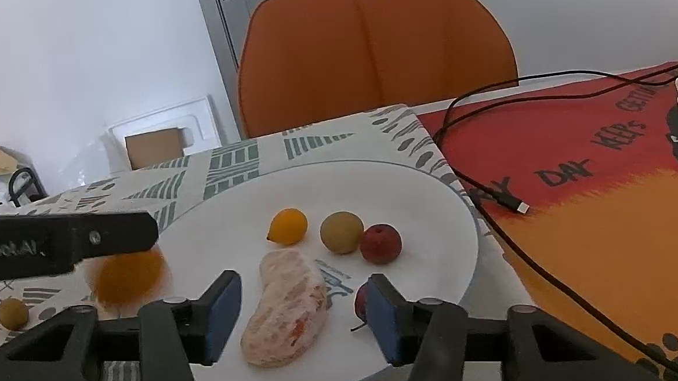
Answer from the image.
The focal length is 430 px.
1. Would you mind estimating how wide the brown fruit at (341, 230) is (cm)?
Approximately 2.6 centimetres.
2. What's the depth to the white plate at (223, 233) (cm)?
30.1 centimetres.
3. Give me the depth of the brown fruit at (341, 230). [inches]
It's about 10.6 inches away.
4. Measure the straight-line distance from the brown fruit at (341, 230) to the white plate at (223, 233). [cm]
My estimate is 8.7 centimetres.
